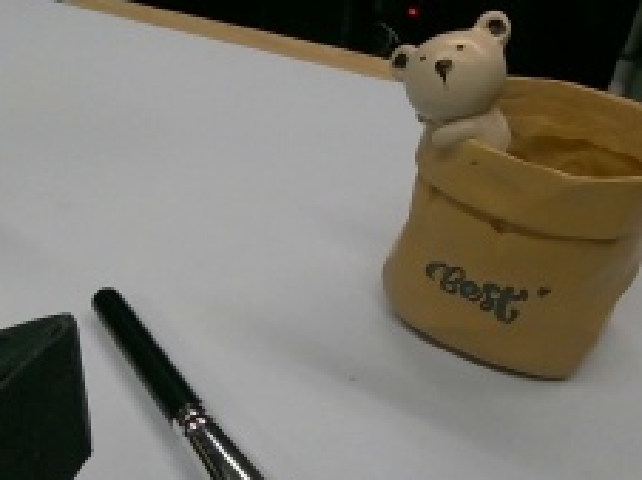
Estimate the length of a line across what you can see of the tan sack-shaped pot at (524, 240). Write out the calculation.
Actual size: about 9.8 cm
Edge pixels: (414, 328), (562, 82)
Apparent size = sqrt((562 - 414)^2 + (328 - 82)^2) = 287 px
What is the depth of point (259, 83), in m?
0.420
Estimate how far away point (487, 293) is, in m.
0.191
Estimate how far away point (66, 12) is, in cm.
53.3
